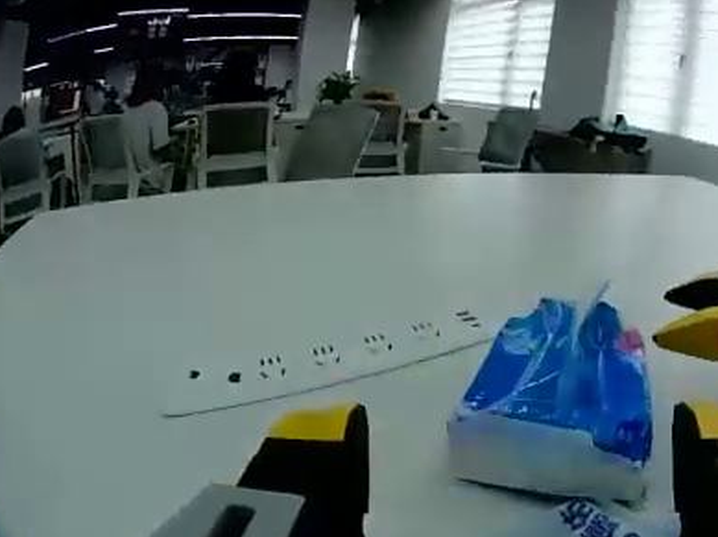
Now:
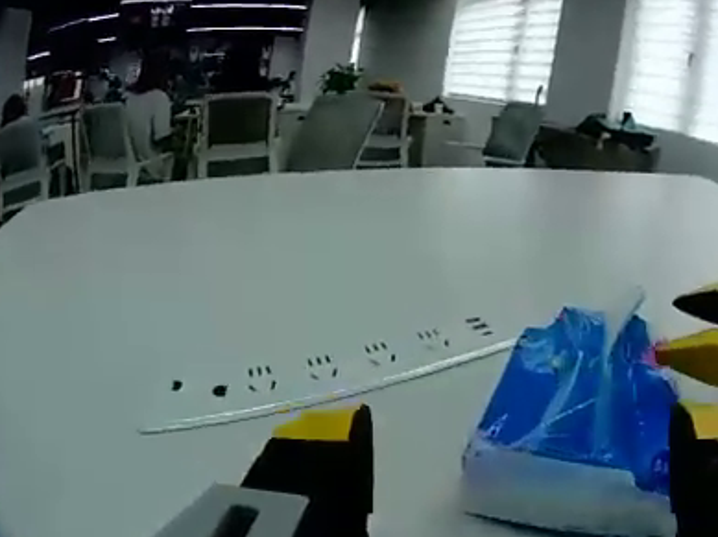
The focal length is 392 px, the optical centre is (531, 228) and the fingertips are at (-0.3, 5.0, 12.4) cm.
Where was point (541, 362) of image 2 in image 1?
[519, 346]
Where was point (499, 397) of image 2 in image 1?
[482, 376]
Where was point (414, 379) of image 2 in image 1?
[409, 365]
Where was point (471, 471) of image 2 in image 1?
[455, 435]
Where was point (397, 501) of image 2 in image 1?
[393, 467]
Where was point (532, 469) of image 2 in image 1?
[507, 433]
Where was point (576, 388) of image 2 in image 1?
[544, 362]
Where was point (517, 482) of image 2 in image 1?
[496, 446]
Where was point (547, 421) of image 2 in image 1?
[518, 389]
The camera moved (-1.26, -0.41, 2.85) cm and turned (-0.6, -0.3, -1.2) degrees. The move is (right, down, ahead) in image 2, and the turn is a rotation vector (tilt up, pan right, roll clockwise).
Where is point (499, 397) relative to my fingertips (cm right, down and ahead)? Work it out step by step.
Match in image 1: (482, 376)
Lens distortion: too large to triangulate
Depth by eye ≈ 16.0 cm
Right of the camera ≈ -1.4 cm
Down from the camera ≈ 7.4 cm
From the fingertips = (right, down, depth) - fingertips = (-1.4, 7.4, 16.0) - (-0.3, 5.0, 12.4) = (-1.1, 2.4, 3.6) cm
Between the fingers? no
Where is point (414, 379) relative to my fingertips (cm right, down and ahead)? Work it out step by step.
Match in image 1: (409, 365)
Lens distortion: too large to triangulate
Depth by eye ≈ 23.1 cm
Right of the camera ≈ -7.5 cm
Down from the camera ≈ 9.7 cm
From the fingertips = (right, down, depth) - fingertips = (-7.5, 9.7, 23.1) - (-0.3, 5.0, 12.4) = (-7.2, 4.7, 10.7) cm
Between the fingers? no
